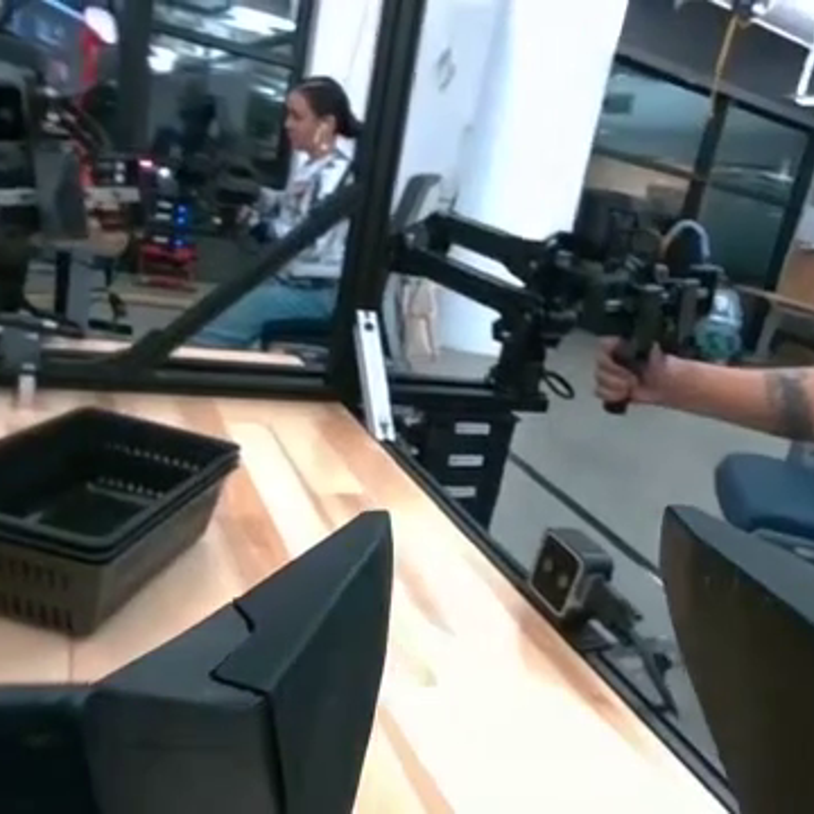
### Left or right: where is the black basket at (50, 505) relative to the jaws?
left

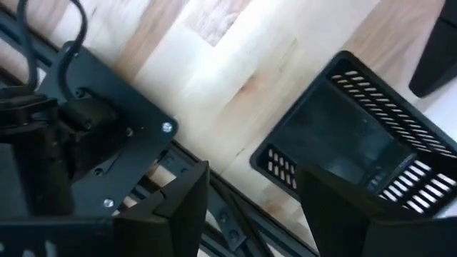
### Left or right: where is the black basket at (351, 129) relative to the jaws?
right

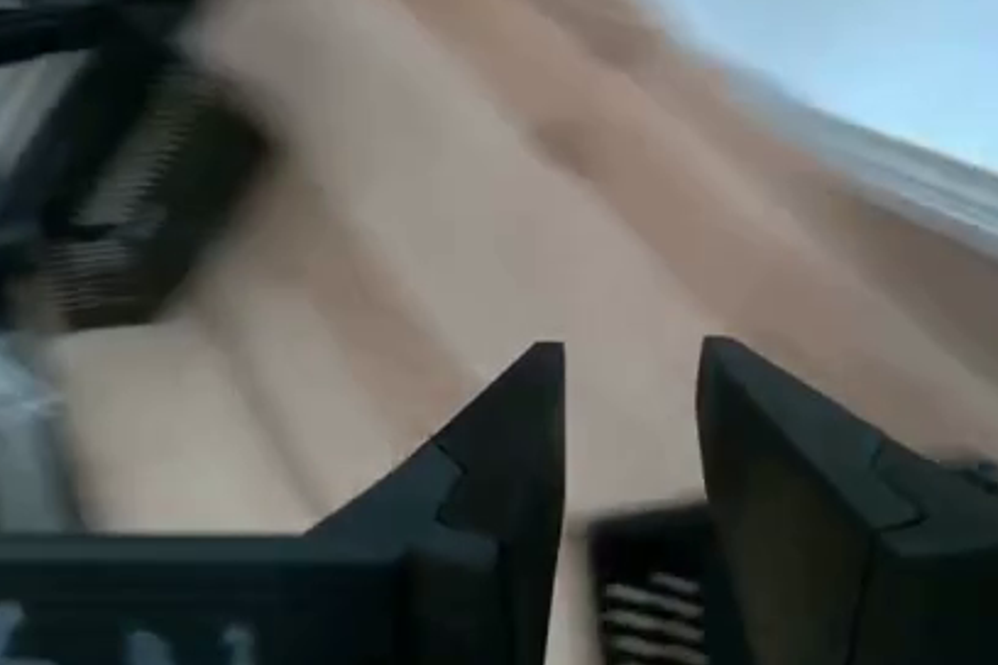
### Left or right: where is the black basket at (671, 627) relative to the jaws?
right

